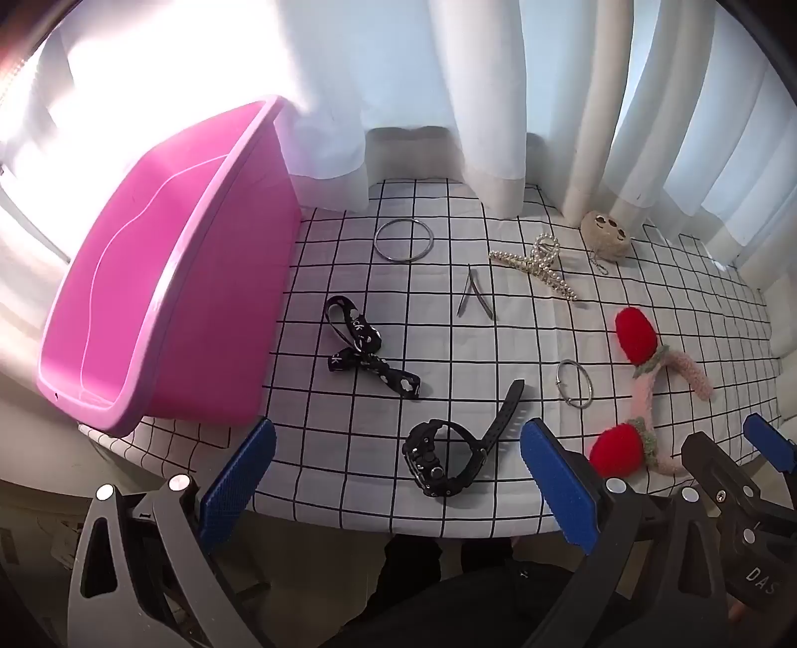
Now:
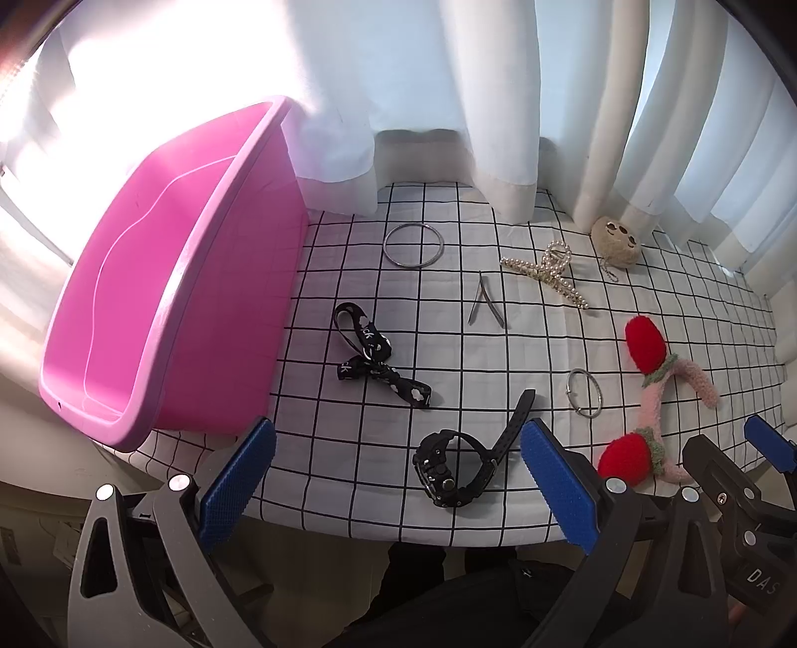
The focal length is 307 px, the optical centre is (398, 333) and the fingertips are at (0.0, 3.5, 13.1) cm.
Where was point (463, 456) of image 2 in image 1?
[452, 446]
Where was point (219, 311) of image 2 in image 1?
[212, 301]
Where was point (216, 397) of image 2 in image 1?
[209, 386]
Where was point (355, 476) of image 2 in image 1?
[346, 466]
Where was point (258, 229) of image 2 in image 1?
[251, 223]
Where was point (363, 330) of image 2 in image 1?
[354, 322]
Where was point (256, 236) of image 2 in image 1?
[249, 230]
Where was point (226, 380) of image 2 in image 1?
[219, 369]
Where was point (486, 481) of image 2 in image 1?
[476, 470]
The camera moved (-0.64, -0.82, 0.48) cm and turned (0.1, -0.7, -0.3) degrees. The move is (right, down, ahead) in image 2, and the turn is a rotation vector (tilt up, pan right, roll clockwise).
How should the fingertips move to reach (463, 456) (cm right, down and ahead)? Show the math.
Match in image 1: (452, 446)
Lens distortion: small
With the camera's turn undone = (452, 446) rotated by (-0.1, 0.7, 0.3) degrees = (455, 447)
Shift in y = 447 − 456 = -9 px, too small to triangulate
Depth by eye ≈ 26.8 cm
Right of the camera ≈ 6.1 cm
Down from the camera ≈ 11.5 cm
Offset = (right, down, depth) − fingertips = (6.1, 11.5, 26.8) − (0.0, 3.5, 13.1) = (6.1, 8.0, 13.7) cm
Between the fingers? no
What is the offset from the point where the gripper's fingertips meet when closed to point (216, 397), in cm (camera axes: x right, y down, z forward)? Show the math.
Match in image 1: (209, 386)
Lens distortion: too large to triangulate
Depth by eye ≈ 20.4 cm
Right of the camera ≈ -14.0 cm
Down from the camera ≈ 5.0 cm
Offset = (right, down, depth) − fingertips = (-14.0, 5.0, 20.4) − (0.0, 3.5, 13.1) = (-14.0, 1.5, 7.3) cm
Between the fingers? no
